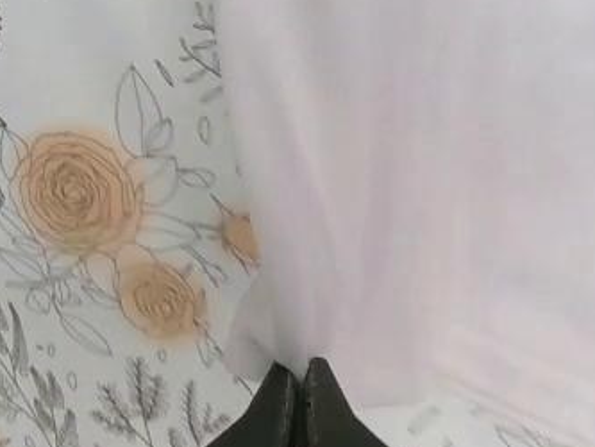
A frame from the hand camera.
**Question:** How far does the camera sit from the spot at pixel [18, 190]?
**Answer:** It's about 22.0 cm away.

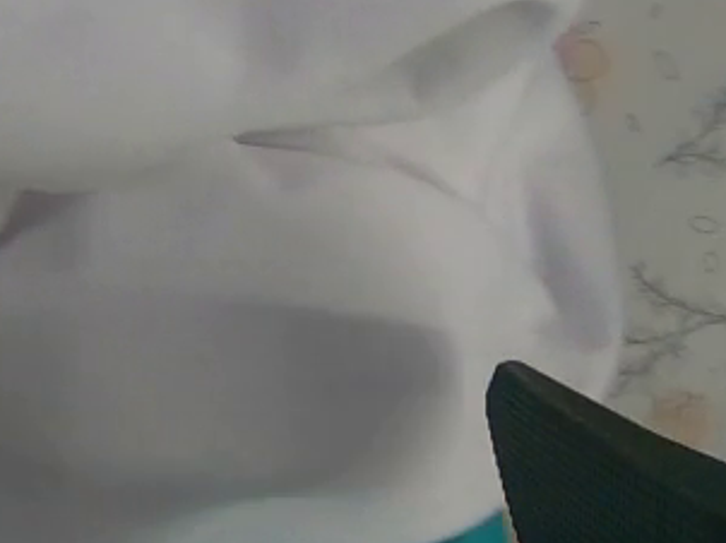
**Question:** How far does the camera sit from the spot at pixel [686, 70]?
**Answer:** It's about 26.5 cm away.

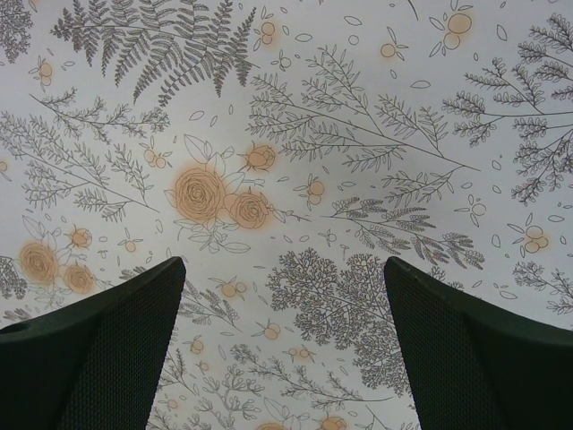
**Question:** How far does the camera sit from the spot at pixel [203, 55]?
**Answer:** It's about 24.1 cm away.

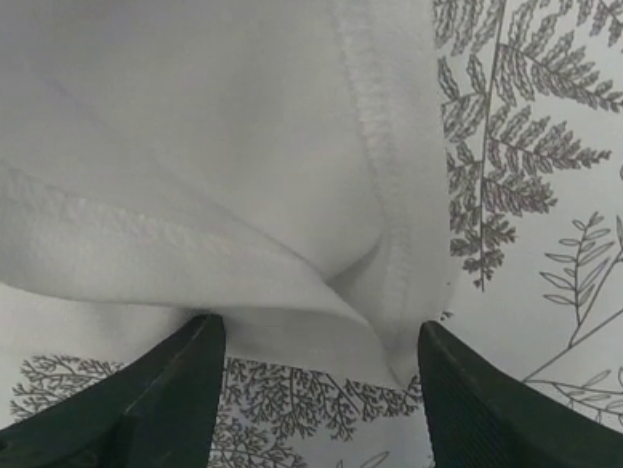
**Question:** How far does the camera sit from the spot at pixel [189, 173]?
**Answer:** It's about 14.0 cm away.

